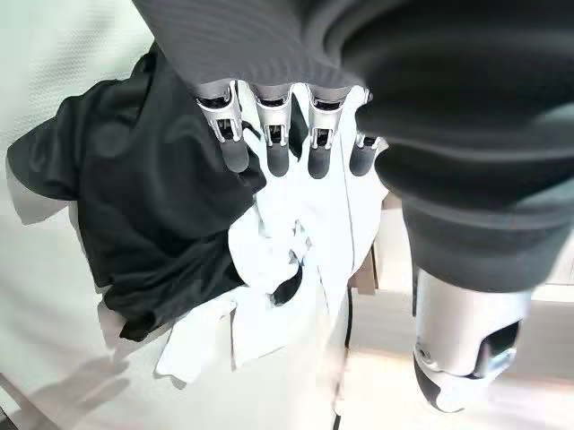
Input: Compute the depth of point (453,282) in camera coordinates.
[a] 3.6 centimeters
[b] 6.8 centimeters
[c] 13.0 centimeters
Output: [b]
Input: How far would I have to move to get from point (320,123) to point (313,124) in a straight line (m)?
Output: 0.006 meters
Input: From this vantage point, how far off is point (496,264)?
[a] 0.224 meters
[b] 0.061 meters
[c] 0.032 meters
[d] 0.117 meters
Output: [b]
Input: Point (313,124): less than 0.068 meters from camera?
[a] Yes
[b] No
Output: [b]
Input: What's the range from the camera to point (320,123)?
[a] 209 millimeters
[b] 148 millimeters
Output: [b]
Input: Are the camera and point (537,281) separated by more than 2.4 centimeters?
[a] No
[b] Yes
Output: [b]
